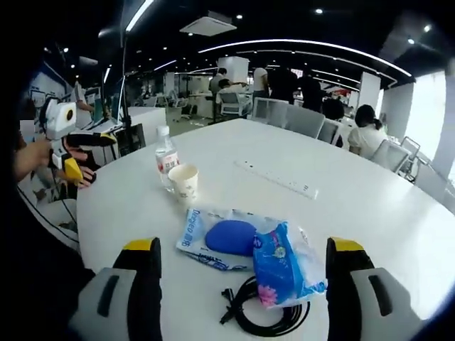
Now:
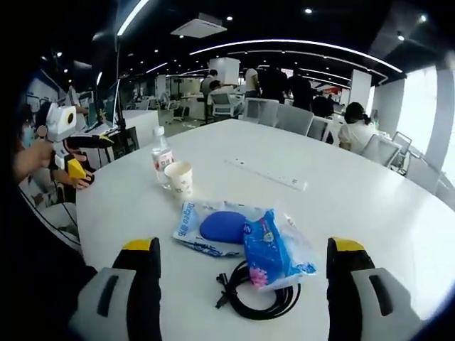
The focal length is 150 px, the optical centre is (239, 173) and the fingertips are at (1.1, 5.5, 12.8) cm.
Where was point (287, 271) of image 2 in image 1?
[300, 291]
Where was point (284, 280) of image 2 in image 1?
[295, 300]
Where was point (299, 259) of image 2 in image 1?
[312, 279]
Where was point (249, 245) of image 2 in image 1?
[258, 260]
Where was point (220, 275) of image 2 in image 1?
[226, 291]
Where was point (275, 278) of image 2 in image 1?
[286, 297]
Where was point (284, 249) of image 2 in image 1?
[297, 268]
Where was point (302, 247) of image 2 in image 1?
[316, 266]
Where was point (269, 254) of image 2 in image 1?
[280, 271]
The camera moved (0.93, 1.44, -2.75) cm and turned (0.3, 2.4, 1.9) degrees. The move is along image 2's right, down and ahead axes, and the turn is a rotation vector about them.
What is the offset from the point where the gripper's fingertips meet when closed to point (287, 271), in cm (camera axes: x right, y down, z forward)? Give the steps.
Same point in image 1: (300, 291)
Lens distortion: too large to triangulate
Depth by eye ~ 15.8 cm
Right of the camera ~ 6.3 cm
Down from the camera ~ 12.7 cm
Offset = (right, down, depth) - fingertips = (6.3, 12.7, 15.8) - (1.1, 5.5, 12.8) = (5.2, 7.2, 3.0) cm
Between the fingers? no
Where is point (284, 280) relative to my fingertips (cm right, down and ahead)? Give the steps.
Same point in image 1: (295, 300)
Lens distortion: too large to triangulate
Depth by eye ~ 15.7 cm
Right of the camera ~ 6.1 cm
Down from the camera ~ 14.4 cm
Offset = (right, down, depth) - fingertips = (6.1, 14.4, 15.7) - (1.1, 5.5, 12.8) = (5.0, 8.9, 2.9) cm
Between the fingers? no
